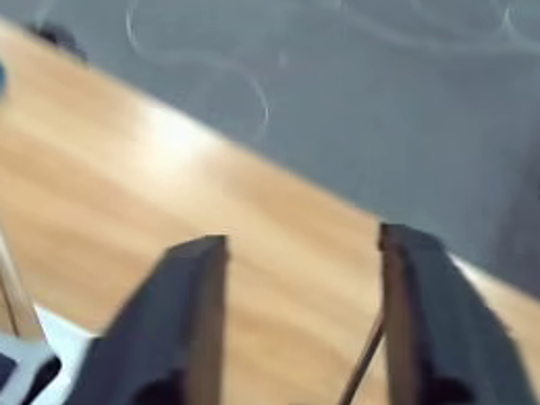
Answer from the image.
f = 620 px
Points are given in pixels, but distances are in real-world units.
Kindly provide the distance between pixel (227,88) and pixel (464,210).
75 centimeters
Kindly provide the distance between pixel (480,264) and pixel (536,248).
20 centimeters
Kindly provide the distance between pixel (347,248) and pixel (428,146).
134 centimeters
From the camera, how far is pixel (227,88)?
179 centimeters
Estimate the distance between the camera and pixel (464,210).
168 centimeters
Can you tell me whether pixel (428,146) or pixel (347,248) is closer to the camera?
pixel (347,248)
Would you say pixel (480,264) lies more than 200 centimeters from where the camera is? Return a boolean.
false
